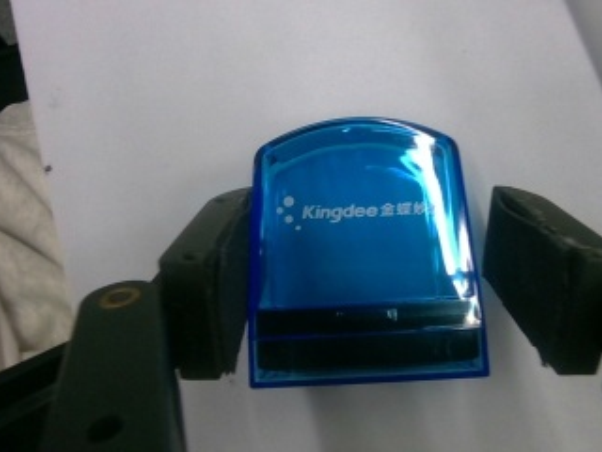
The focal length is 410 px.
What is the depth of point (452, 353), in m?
0.09
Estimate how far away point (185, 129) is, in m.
0.12
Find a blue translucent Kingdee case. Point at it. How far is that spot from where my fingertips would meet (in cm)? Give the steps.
Where the fingertips would meet: pixel (375, 249), depth ~ 11.2 cm
Blue translucent Kingdee case: pixel (365, 311), depth ~ 8.8 cm
Ahead = object depth - fingertip depth = 8.8 - 11.2 = -2.4 cm
Right of the fingertips ~ -0.4 cm
Down from the fingertips ~ 1.2 cm
Straight-line distance = sqrt(ahead**2 + right**2 + down**2) = sqrt((-2.4)**2 + (-0.4)**2 + 1.2**2) = 2.7 cm
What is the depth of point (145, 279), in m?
0.11
